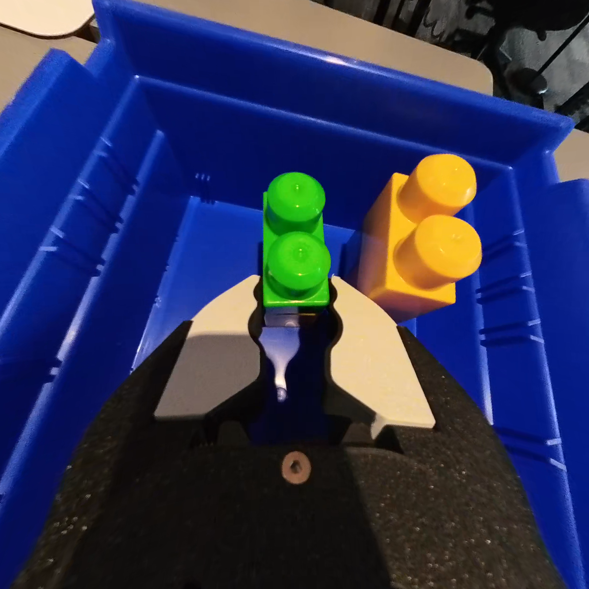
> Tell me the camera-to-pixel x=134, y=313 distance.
Depth: 14.5 centimetres.
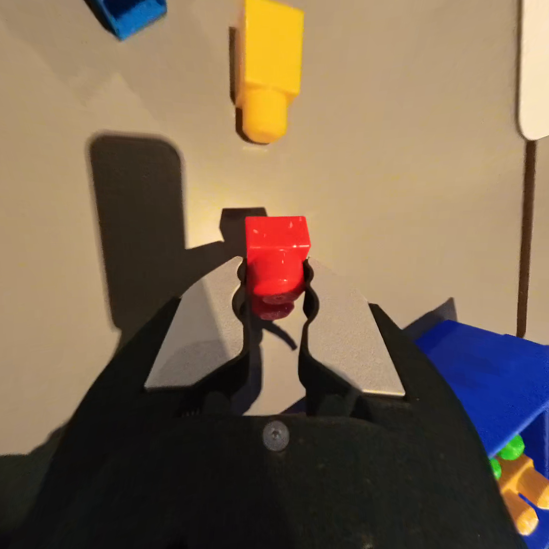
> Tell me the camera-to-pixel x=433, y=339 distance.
Depth: 24.0 centimetres.
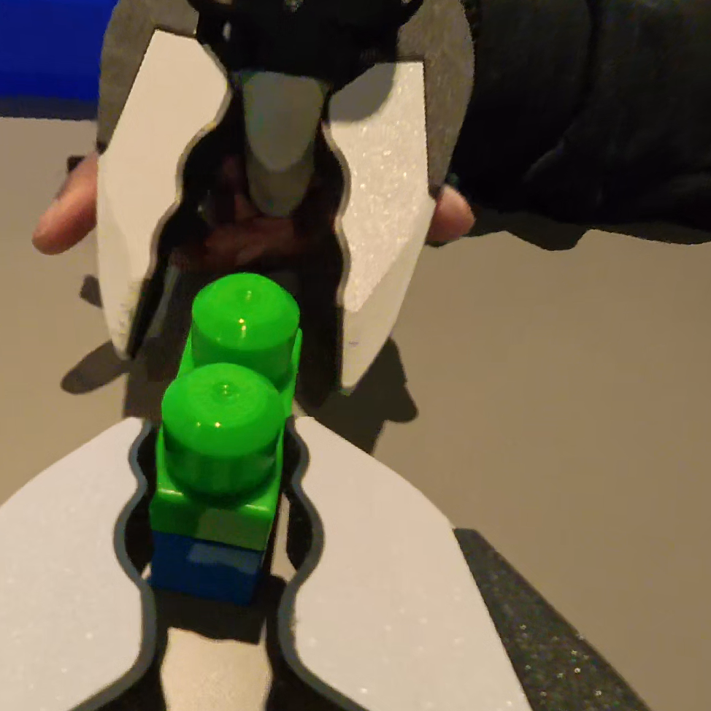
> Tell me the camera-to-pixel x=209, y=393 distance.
Depth: 12.2 centimetres.
